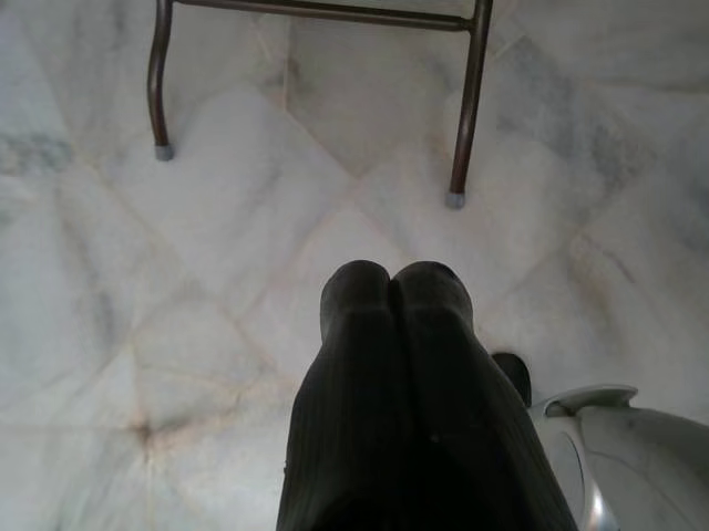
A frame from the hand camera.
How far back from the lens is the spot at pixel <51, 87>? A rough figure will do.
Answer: Roughly 26 inches.
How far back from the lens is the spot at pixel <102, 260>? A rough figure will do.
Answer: Roughly 25 inches.
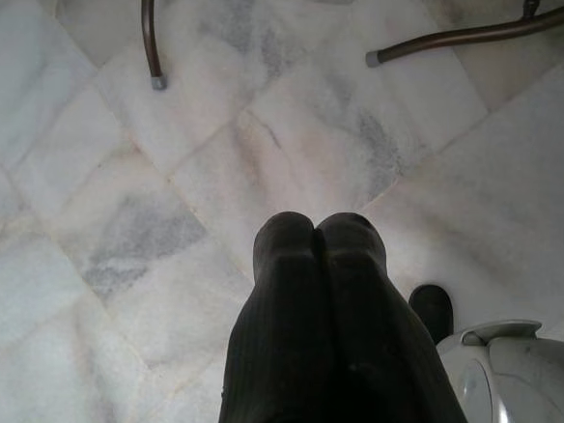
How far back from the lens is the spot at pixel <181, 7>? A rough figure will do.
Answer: Roughly 27 inches.
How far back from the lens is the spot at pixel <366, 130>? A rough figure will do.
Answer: Roughly 24 inches.
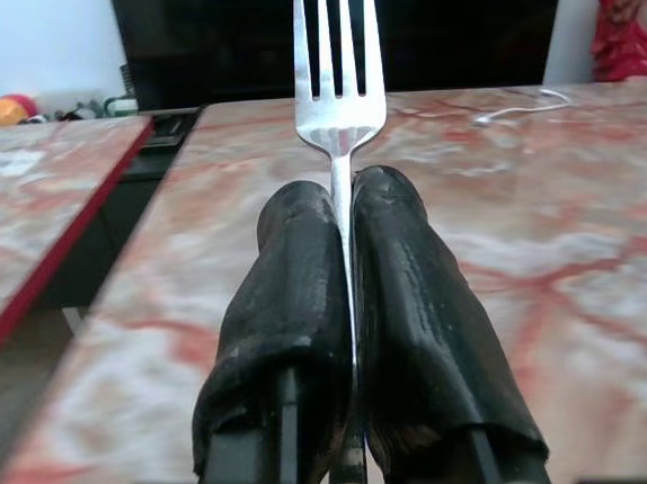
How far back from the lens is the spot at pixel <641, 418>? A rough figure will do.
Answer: Roughly 10 inches.
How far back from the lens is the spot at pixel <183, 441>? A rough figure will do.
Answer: Roughly 10 inches.
